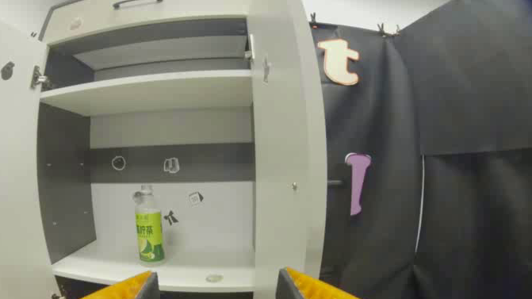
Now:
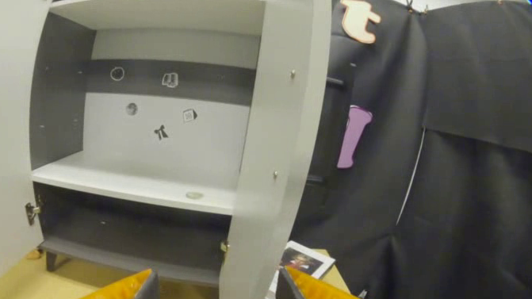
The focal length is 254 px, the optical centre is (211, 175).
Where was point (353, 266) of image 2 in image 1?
out of view
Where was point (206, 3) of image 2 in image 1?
[193, 86]
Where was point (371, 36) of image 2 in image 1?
[354, 76]
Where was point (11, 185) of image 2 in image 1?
[33, 274]
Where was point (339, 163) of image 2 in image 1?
[351, 211]
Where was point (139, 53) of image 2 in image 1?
[136, 139]
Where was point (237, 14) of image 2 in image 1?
[226, 90]
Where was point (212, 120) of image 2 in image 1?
[218, 200]
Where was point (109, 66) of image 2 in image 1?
[109, 155]
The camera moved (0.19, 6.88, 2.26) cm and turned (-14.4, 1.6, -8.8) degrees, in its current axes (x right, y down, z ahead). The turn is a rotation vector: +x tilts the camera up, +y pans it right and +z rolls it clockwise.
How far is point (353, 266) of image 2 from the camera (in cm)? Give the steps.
Match in image 1: out of view, so can't triangulate
Depth by eye ~ 111.6 cm
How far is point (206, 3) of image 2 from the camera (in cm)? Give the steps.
Match in image 1: (193, 86)
Lens distortion: too large to triangulate
Depth by eye ~ 40.2 cm
